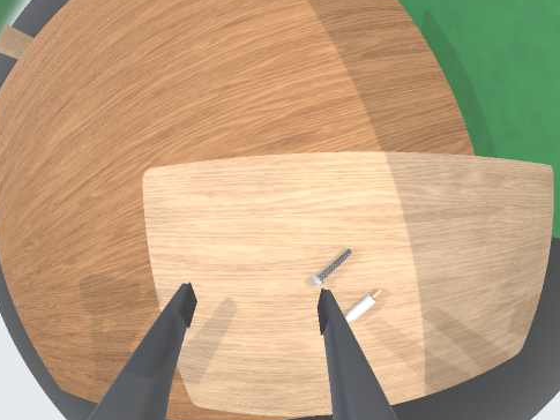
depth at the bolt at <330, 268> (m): 0.179
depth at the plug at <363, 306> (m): 0.178
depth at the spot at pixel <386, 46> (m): 0.167
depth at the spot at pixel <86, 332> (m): 0.223
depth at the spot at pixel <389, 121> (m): 0.174
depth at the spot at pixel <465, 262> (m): 0.176
